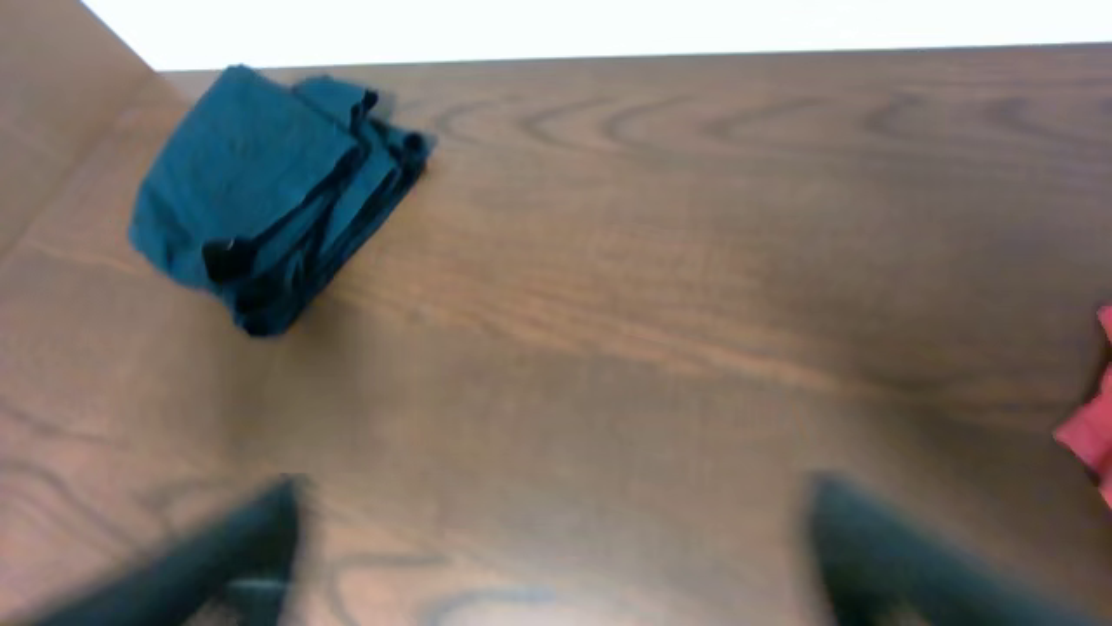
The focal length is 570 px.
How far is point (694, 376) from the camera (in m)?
0.43
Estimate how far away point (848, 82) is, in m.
0.51
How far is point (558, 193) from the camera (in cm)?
54.8
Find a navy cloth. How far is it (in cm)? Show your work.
Location: (284, 173)
Edge pixels: (188, 284), (354, 85)
Size in pixels = sqrt((354 - 188)^2 + (284 - 85)^2) = 259 px
Real size ≈ 28.1 cm
Distance from the camera = focal length * real size / size in pixels = 570 * 28.1 / 259 = 61.8 cm
